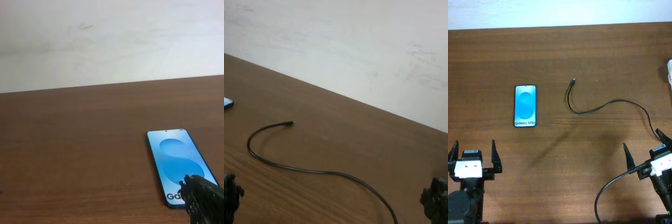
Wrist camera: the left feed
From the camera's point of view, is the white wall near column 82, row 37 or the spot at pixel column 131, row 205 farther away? the white wall near column 82, row 37
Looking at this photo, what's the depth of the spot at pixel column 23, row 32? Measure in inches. 21.3 inches
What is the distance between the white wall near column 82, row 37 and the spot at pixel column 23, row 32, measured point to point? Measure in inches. 6.5 inches
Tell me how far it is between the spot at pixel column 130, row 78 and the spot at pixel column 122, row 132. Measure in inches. 10.1 inches
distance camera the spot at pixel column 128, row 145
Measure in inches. 14.8 inches
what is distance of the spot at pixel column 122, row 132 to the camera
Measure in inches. 16.3 inches
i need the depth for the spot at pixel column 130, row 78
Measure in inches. 24.6 inches
